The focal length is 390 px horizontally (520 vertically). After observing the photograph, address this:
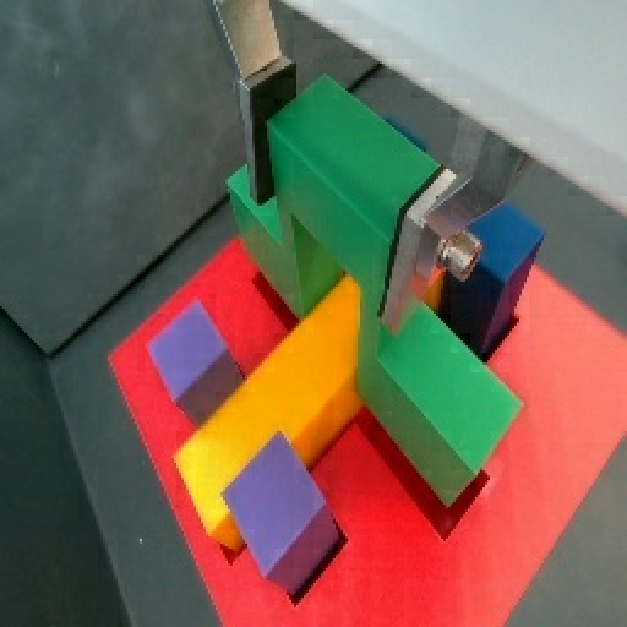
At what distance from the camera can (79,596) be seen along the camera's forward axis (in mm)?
221

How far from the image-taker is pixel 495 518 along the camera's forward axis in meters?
0.180

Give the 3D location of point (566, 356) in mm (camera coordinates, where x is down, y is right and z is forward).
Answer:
(16, 141, 206)

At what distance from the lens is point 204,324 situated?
184 millimetres

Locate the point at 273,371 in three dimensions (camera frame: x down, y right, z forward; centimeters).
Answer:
(2.1, -1.7, 19.6)

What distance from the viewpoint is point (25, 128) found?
1.013 ft

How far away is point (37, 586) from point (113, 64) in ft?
0.982

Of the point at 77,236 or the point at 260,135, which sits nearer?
the point at 260,135

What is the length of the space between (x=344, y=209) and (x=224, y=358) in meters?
0.081

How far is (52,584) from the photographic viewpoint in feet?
0.697

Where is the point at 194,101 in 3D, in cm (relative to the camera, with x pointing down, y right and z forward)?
(-14.9, -10.3, 35.4)

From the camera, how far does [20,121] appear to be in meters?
0.307

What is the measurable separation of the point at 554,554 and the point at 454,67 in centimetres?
23.1

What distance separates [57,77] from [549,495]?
1.336 ft

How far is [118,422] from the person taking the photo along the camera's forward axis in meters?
0.295

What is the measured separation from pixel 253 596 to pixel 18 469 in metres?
0.169

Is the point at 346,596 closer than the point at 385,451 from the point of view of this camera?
Yes

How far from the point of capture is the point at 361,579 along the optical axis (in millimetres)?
178

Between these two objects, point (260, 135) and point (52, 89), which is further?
point (52, 89)

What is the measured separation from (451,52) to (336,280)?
16.4 centimetres

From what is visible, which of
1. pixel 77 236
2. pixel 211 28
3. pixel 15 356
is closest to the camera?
pixel 15 356

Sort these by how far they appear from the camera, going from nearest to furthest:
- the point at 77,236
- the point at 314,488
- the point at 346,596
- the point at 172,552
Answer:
the point at 314,488
the point at 346,596
the point at 172,552
the point at 77,236

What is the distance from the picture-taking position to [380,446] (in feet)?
0.698
